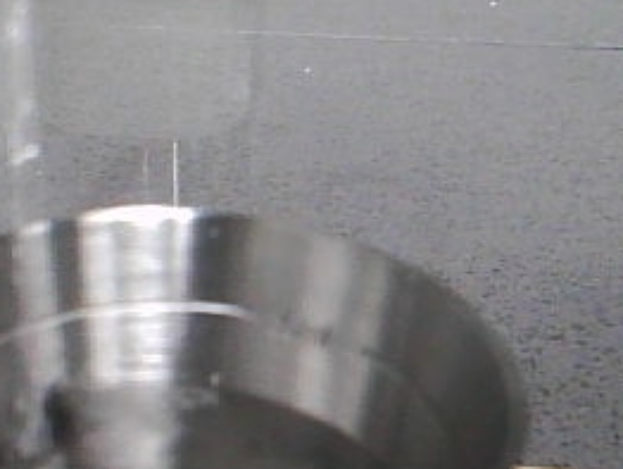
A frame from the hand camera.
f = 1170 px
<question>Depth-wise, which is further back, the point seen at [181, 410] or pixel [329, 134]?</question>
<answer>pixel [329, 134]</answer>
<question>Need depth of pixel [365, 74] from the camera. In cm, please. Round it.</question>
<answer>69 centimeters</answer>
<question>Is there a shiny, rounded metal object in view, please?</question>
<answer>Yes, there is a shiny, rounded metal object in view.</answer>
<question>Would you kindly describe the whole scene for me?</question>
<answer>A shiny, curved metal object, which looks like a bowl or cup, fills much of the lower part of the view. Behind it is a grey, speckled surface with a thin pale line running across near the top. A faint, see-through shape is visible at the upper left.</answer>
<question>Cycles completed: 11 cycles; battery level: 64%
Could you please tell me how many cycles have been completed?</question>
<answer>11 cycles</answer>
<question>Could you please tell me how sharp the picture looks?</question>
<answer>Rather soft and grainy.</answer>
